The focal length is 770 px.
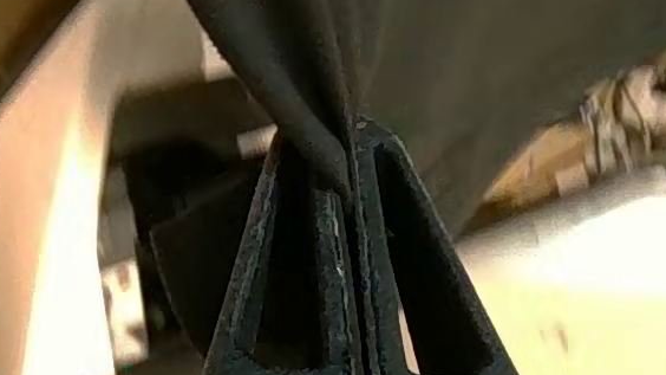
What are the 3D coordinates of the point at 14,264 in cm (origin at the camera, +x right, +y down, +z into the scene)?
(-23.8, 5.8, 55.7)

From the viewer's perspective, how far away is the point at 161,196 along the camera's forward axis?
634 mm

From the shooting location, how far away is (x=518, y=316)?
317mm

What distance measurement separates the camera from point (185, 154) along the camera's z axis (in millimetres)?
621

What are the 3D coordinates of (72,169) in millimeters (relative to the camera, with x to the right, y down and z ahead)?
(-189, -13, 542)

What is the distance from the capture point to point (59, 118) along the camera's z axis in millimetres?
526

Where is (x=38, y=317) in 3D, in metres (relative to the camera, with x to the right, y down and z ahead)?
(-0.225, 0.099, 0.571)

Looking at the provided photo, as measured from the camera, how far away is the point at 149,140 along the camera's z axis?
58.8cm

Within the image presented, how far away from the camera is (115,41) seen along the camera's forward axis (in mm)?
533

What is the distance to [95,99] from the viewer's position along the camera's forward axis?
1.758ft

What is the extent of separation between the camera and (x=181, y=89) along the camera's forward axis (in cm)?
58.2

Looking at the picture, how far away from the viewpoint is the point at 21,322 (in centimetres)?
56.9
